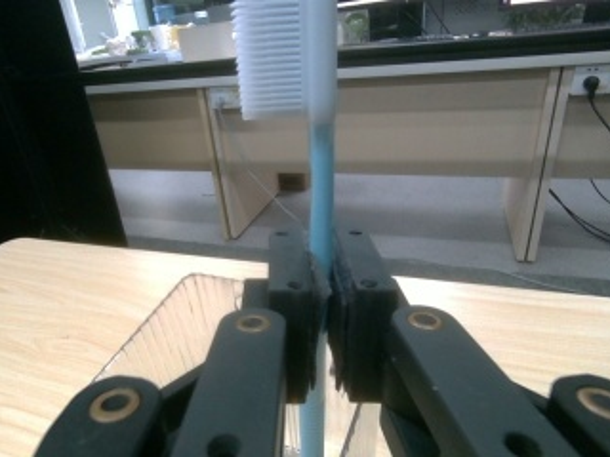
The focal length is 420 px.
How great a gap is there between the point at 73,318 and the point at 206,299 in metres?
0.23

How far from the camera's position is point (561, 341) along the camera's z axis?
0.32 metres

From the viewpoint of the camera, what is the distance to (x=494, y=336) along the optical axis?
0.33 meters

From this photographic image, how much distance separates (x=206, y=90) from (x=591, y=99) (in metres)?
1.23

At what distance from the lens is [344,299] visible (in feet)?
0.26

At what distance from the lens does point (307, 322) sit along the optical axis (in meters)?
0.08

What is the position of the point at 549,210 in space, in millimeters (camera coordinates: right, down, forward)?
(1043, -77, 1834)

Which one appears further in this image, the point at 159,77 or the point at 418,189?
the point at 418,189

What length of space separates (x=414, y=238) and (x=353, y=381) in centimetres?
170.5

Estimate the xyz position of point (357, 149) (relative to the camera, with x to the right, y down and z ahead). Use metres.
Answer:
(0.183, -0.280, 1.483)

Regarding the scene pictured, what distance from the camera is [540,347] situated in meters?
0.31

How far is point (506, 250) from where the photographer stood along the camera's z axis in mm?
1598

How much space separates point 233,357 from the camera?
0.202 ft

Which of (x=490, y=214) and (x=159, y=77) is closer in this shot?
(x=159, y=77)

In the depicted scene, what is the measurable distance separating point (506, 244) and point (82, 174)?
1.55 m

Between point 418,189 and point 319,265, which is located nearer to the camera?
point 319,265

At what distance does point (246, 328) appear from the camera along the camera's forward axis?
0.07 metres

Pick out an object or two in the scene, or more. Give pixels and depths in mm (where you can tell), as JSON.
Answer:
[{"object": "white wall socket", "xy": [603, 77], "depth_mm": 1157}, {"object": "toothbrush", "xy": [315, 172]}]
